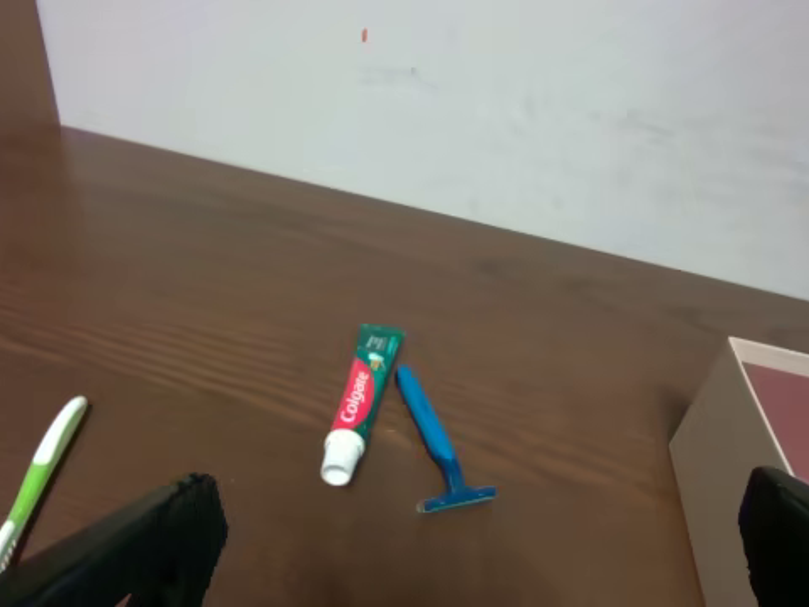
The left/right gap between the gripper fingers and the blue razor at (x=437, y=442) measures 0.7 inches to the left.
To be level with the blue razor at (x=437, y=442), the gripper must still advance 6.7 inches.
In the pointing direction, the distance still to close between the jaws and the green-white toothbrush at (x=29, y=489) is 4.6 inches.
Moving straight along its axis, the tool tip reaches the level of the toothpaste tube at (x=358, y=405) after 7.3 inches.
The left/right displacement of the toothpaste tube at (x=358, y=405) relative to the tool tip is 2.5 inches to the left.
Measured left/right from the fingertips, the green-white toothbrush at (x=29, y=489) sits 8.0 inches to the left.
